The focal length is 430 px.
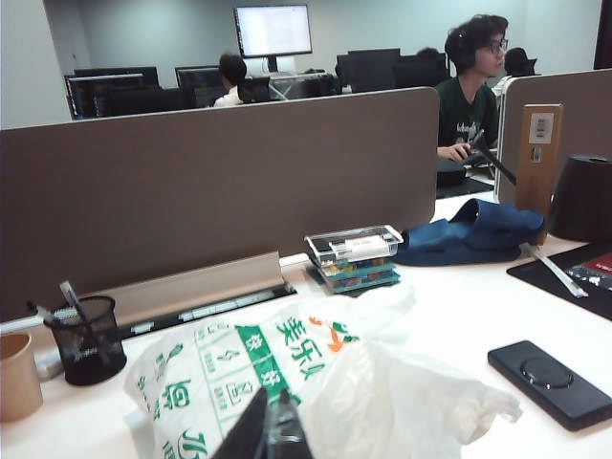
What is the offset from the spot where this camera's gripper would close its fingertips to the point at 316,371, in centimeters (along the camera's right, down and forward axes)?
(1.2, 8.4, 28.2)

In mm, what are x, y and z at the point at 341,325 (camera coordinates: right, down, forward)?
(28, 98, 447)

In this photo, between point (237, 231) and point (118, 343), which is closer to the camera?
point (118, 343)

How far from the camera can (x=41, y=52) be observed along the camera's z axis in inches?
82.69

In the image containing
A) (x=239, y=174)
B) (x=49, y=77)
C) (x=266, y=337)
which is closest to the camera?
(x=266, y=337)

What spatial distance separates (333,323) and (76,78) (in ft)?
13.45

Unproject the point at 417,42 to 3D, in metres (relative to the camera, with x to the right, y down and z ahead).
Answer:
(1.087, -1.984, 4.600)

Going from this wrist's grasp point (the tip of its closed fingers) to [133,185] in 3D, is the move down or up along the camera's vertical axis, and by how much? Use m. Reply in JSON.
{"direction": "up", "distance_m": 0.118}

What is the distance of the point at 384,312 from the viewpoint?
550 millimetres

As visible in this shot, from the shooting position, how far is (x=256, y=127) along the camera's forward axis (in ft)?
2.67

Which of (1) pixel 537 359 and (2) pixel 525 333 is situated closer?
(1) pixel 537 359

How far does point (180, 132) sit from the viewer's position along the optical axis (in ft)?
2.50

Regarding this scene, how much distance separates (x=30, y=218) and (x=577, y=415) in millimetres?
816

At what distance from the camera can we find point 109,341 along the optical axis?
2.067 feet

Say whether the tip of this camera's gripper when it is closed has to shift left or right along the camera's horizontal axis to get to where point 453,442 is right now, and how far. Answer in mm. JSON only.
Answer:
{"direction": "right", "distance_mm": 114}

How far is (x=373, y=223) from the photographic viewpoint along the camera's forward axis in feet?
3.27

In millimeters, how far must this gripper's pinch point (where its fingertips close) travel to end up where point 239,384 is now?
316

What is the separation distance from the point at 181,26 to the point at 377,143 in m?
4.11

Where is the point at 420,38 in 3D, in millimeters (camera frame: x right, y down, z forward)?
(1115, -2021, 4591)

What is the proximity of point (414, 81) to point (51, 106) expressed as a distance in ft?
8.64

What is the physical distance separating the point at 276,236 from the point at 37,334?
45.6 centimetres

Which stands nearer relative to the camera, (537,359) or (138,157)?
(537,359)

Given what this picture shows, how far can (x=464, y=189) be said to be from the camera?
1409 millimetres

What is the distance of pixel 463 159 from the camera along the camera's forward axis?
5.574ft

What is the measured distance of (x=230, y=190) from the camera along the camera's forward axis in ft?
2.74

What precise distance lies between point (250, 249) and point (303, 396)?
57.6cm

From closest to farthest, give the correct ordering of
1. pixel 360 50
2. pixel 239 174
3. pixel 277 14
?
pixel 239 174
pixel 277 14
pixel 360 50
